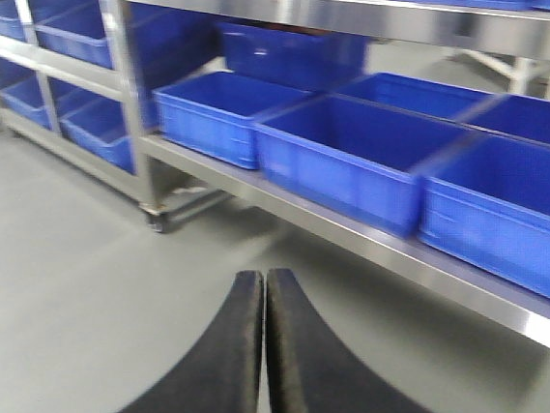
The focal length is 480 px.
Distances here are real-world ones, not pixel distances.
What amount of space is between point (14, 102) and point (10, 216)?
90.7cm

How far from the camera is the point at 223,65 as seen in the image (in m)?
1.749

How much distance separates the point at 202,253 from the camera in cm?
150.3

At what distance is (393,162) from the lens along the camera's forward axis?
1.389 m

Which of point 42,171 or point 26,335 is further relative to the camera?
point 42,171

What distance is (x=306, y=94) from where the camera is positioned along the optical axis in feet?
4.887

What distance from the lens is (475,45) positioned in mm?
721

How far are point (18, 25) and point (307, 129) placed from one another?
1.394 meters

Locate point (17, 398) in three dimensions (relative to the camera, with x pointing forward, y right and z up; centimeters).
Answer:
(105.3, -55.8, -41.8)

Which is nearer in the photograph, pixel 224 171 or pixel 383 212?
pixel 383 212

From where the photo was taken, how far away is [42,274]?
55.64 inches

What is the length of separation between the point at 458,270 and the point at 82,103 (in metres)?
1.642

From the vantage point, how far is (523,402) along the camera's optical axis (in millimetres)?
1164

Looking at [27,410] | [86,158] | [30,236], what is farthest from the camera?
[86,158]

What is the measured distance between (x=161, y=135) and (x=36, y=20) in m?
0.926

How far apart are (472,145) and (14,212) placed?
1.528 m

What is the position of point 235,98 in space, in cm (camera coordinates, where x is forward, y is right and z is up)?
(171.7, -14.3, 39.3)

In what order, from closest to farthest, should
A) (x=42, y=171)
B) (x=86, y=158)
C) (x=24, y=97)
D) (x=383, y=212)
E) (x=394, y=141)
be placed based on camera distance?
1. (x=383, y=212)
2. (x=394, y=141)
3. (x=86, y=158)
4. (x=42, y=171)
5. (x=24, y=97)

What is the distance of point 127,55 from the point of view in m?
1.468

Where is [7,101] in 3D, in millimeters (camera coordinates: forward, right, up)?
(2378, -1350, 533)

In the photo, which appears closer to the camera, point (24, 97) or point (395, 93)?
point (395, 93)

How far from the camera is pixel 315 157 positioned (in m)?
1.115

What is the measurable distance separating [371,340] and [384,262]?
0.338 meters
